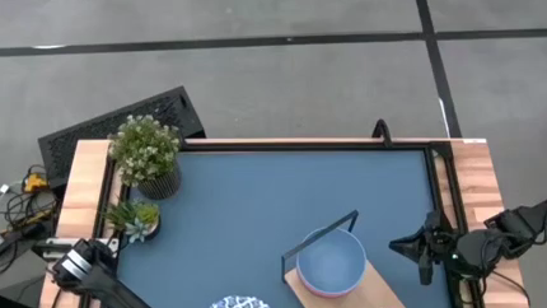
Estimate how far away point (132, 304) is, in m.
0.61
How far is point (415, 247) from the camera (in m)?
0.83
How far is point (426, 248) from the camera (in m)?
0.84
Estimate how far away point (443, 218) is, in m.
0.80
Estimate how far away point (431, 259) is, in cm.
78.9
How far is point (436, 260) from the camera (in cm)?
83.8
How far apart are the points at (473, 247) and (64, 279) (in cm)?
70.3
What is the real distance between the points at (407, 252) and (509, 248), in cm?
19.2
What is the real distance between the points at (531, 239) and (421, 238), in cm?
19.9
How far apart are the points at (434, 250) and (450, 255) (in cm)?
3.2
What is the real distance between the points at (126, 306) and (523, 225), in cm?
71.2
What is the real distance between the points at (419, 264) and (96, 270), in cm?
57.3
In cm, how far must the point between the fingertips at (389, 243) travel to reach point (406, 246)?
4.5
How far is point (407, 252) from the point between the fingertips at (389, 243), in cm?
4.6
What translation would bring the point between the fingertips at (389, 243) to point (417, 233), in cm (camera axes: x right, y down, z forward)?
5.2, -2.5, -2.9
